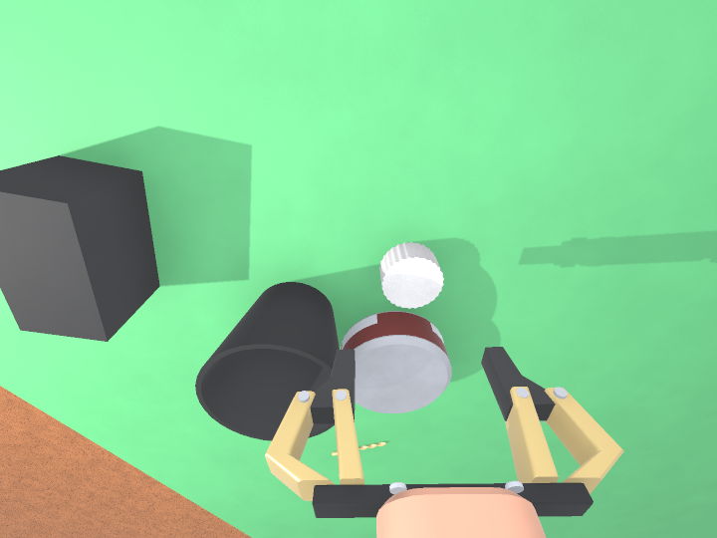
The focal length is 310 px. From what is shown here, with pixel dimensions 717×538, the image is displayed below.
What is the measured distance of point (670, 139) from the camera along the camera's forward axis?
18.0 centimetres

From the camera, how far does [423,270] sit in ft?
0.66

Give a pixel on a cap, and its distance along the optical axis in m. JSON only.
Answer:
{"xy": [410, 275], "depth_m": 0.202}

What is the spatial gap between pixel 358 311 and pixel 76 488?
2387mm

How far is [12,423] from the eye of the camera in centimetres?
138.7

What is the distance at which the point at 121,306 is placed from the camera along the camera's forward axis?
0.19m

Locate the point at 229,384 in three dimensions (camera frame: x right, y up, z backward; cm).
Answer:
(-8.3, -7.4, -20.3)

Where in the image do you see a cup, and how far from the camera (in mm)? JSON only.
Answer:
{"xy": [270, 375], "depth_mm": 230}

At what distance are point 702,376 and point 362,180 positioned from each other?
1.170 feet

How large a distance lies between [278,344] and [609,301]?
9.73 inches

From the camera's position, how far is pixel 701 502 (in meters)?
0.41

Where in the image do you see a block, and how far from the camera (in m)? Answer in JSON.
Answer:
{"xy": [75, 246], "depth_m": 0.150}

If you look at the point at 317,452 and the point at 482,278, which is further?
the point at 317,452

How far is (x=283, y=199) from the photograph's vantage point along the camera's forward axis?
0.20 meters

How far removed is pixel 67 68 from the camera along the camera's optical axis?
6.34 inches

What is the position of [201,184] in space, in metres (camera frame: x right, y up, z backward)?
(-0.096, 0.052, -0.192)

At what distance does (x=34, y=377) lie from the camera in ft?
0.92

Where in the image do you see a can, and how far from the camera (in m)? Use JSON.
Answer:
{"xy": [397, 362], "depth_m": 0.223}

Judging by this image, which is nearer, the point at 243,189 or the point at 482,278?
the point at 243,189

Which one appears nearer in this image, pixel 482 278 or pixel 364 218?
pixel 364 218

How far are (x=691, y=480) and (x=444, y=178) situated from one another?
509mm
